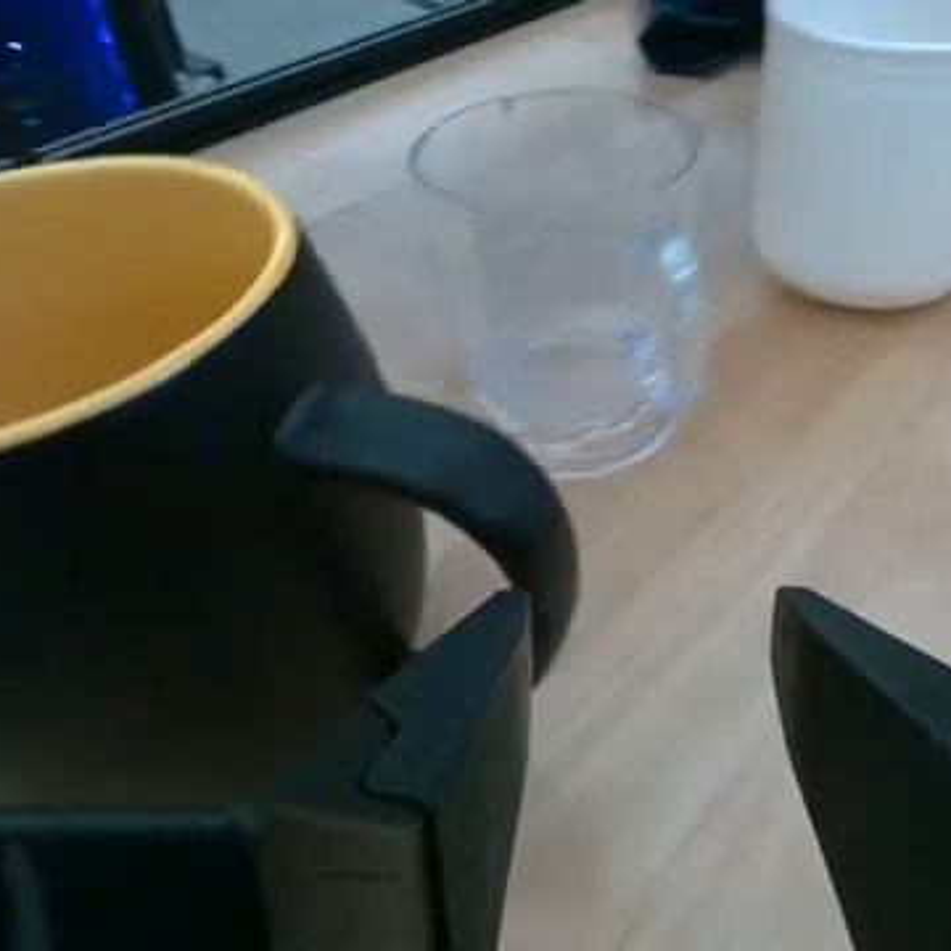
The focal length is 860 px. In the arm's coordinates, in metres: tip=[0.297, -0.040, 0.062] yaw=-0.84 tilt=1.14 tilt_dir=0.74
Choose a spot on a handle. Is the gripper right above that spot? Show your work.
Handle: pixel (373, 437)
Going straight down, the gripper lands at: (631, 875)
Error right in the picture ≈ -0.040 m
Error up in the picture ≈ 0.028 m
Picture right, in the arm's axes = (cos(yaw), sin(yaw)) = (cos(-0.84), sin(-0.84)) = (0.667, -0.745)
Picture up, in the arm's axes = (-sin(yaw), cos(yaw)) = (0.745, 0.667)
Move = error right · picture right + error up · picture up = -0.040 · (0.667, -0.745) + 0.028 · (0.745, 0.667) = (-0.006, 0.048) m
Target = tip + move = (0.297, -0.040) + (-0.006, 0.048) = (0.291, 0.008) m
Distance to move = √((-0.006)² + 0.048²) = 0.048 m
Lined up (within 0.02 m)? 0.048 ≥ 0.02, so no
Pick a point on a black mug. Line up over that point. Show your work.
Black mug: pixel (85, 471)
Going straight down, the gripper lands at: (631, 875)
Error right in the picture ≈ -0.071 m
Error up in the picture ≈ 0.012 m
Picture right, in the arm's axes = (cos(yaw), sin(yaw)) = (cos(-0.84), sin(-0.84)) = (0.667, -0.745)
Picture up, in the arm's axes = (-sin(yaw), cos(yaw)) = (0.745, 0.667)
Move = error right · picture right + error up · picture up = -0.071 · (0.667, -0.745) + 0.012 · (0.745, 0.667) = (-0.038, 0.061) m
Target = tip + move = (0.297, -0.040) + (-0.038, 0.061) = (0.259, 0.021) m
Distance to move = √((-0.038)² + 0.061²) = 0.072 m
Already lined up (within 0.02 m)? 0.072 ≥ 0.02, so no
